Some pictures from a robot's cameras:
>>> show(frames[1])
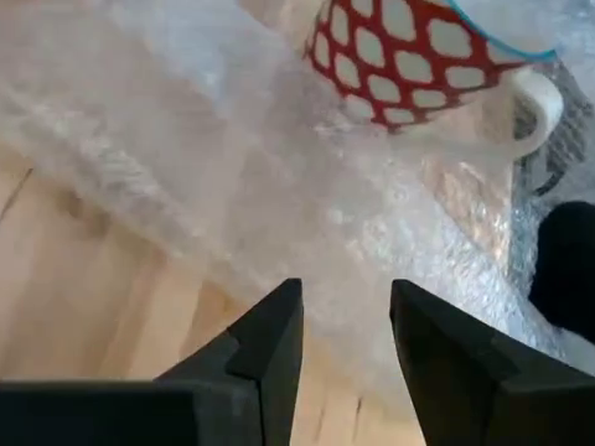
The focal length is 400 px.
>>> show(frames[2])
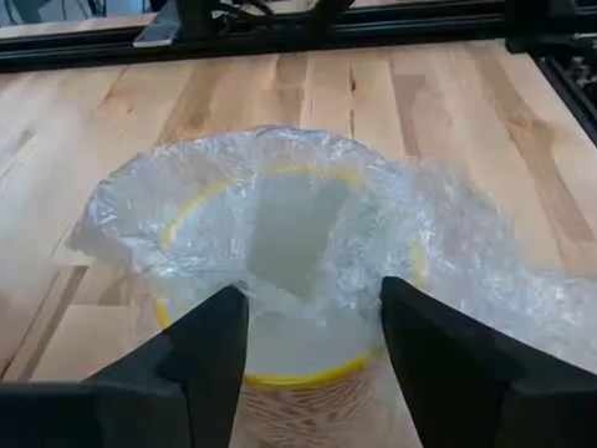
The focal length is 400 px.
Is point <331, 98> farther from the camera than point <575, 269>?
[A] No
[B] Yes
B
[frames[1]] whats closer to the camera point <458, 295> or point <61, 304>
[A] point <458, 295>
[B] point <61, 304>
B
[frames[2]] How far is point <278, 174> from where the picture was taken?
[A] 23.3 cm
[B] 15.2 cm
B
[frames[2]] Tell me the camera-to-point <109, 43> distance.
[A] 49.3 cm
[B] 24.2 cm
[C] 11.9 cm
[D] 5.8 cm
A
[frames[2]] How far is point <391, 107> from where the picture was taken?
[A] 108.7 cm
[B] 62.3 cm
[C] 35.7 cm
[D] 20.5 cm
C
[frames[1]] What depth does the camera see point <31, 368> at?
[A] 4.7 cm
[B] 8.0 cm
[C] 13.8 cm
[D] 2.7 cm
C
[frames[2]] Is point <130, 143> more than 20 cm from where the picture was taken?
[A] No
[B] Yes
B
